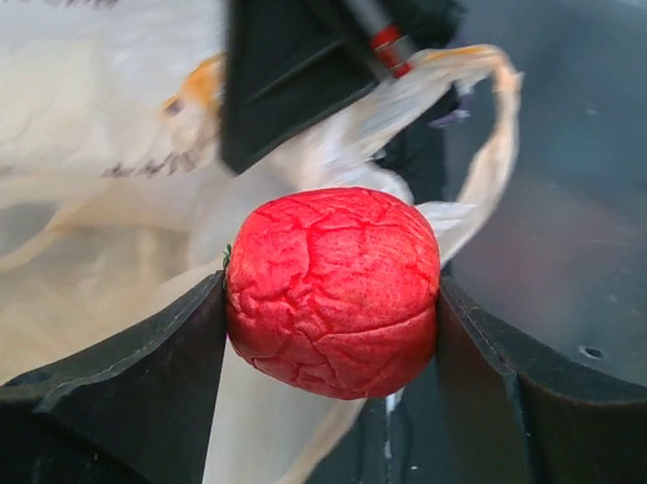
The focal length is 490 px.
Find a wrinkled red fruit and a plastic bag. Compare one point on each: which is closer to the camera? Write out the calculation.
Wrinkled red fruit: pixel (332, 278), depth ≈ 12.3 cm
Plastic bag: pixel (65, 259), depth ≈ 33.3 cm
Compare the depths: 12.3 < 33.3
Closer: wrinkled red fruit
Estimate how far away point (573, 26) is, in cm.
64.8
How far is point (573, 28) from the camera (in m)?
0.647
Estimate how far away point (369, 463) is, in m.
0.337
